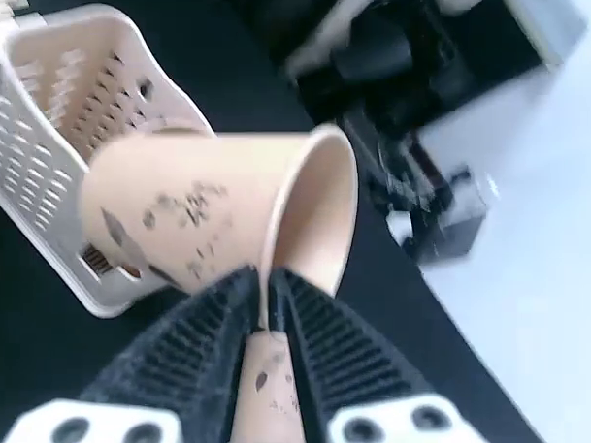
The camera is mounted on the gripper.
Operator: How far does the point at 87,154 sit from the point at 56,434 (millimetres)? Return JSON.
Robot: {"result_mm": 314}
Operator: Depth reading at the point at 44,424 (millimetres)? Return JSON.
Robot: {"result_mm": 74}
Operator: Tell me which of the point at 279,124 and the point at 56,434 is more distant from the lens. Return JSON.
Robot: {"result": "point at 279,124"}
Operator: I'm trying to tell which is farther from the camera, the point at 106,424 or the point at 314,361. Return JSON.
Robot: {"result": "point at 314,361"}
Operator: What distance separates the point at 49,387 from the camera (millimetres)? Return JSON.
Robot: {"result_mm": 304}
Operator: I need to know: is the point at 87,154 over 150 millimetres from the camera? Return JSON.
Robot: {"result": true}
